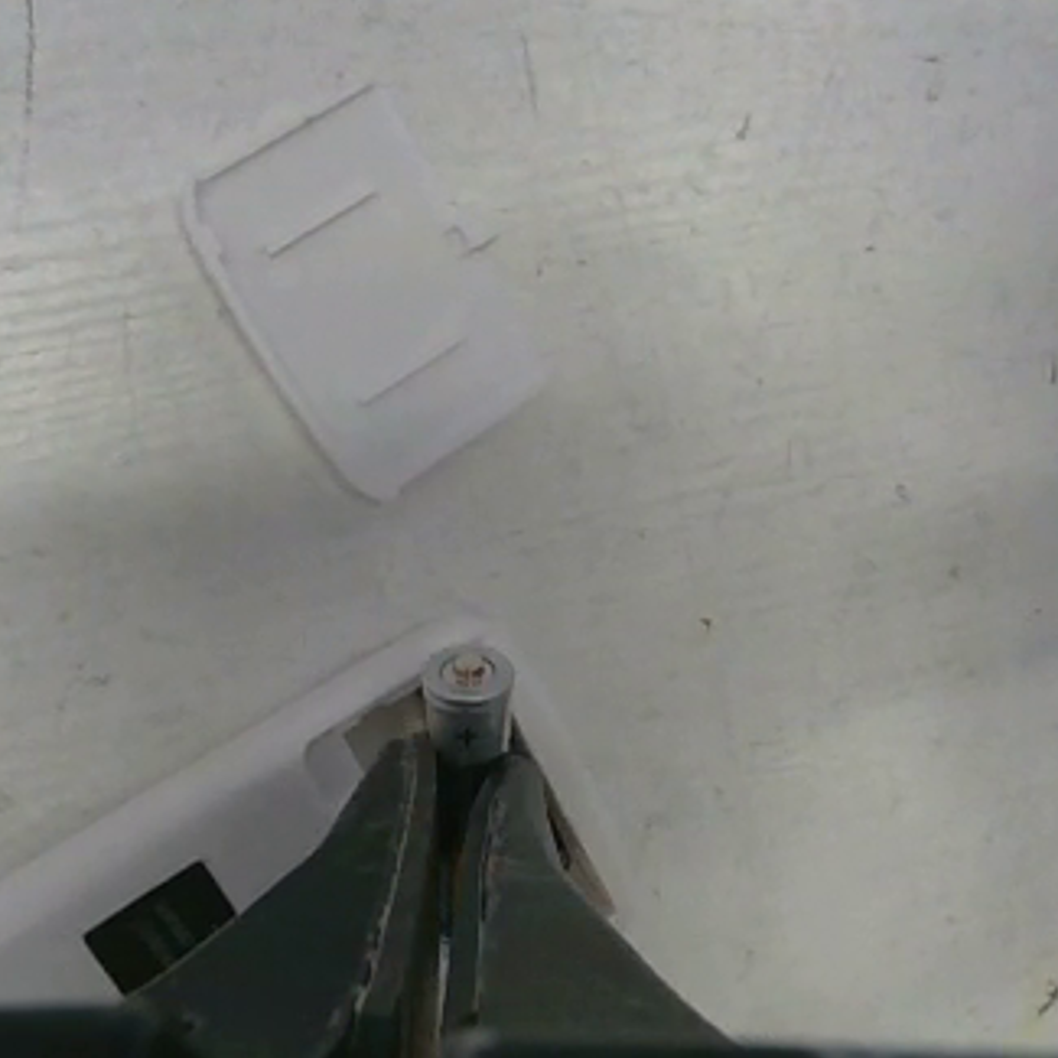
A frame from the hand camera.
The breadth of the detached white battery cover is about 3.4 cm.
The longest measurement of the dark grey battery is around 1.3 cm.
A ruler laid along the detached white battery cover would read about 4.9 cm.
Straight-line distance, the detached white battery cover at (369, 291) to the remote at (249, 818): 7.4 cm.
